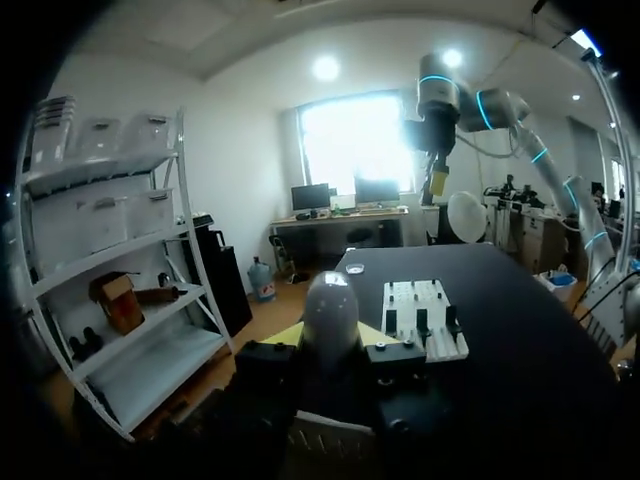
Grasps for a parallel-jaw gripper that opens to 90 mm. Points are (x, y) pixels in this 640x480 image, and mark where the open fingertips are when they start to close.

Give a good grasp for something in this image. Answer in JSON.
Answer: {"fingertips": [[411, 331], [432, 330]]}

